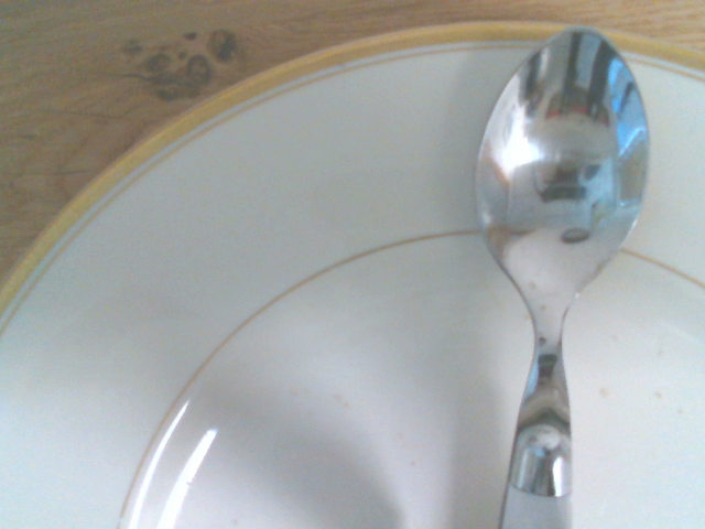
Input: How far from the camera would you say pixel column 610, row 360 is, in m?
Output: 0.160
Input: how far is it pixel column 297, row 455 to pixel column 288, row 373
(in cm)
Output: 2.0
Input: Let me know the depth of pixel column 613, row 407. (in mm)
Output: 158
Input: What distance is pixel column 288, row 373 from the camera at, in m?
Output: 0.168
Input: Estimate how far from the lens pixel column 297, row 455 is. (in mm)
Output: 166
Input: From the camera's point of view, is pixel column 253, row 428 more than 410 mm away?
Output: No.
